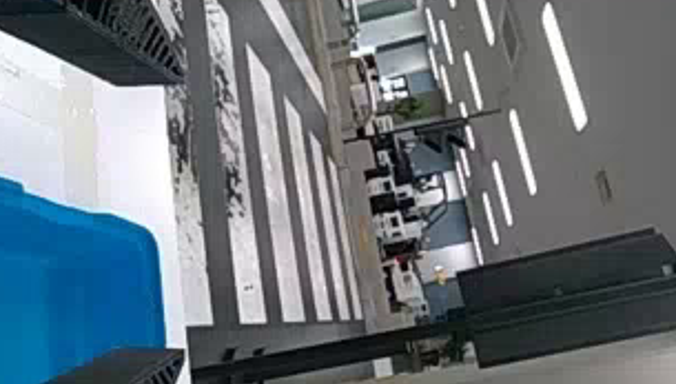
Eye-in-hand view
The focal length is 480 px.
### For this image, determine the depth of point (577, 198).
4.895 metres

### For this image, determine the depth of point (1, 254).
0.402 metres

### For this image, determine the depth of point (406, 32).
8.425 metres

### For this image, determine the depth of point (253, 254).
3.100 metres

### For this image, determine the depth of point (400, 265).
8.857 metres

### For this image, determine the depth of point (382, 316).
7.432 metres

